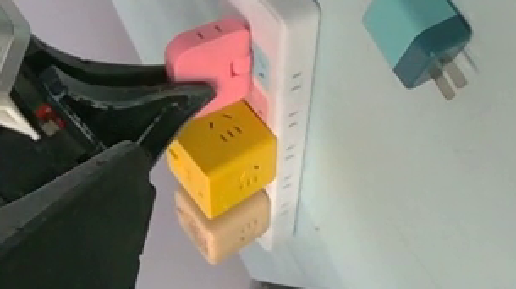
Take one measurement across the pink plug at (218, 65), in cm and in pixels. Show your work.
Real size ≈ 5.3 cm
Opposite edges: (175, 80), (250, 54)
Size in the image = √((250 - 175)² + (80 - 54)²) = 79 px
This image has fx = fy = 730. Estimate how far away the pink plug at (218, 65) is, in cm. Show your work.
Depth = focal length · real size / size in the image = 730 · 5.3 / 79 = 49.0 cm
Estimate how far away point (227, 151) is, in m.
0.51
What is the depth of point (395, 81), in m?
0.42
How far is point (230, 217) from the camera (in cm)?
56.8
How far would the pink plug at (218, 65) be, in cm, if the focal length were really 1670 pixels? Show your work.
Depth = focal length · real size / size in the image = 1670 · 5.3 / 79 = 112.0 cm
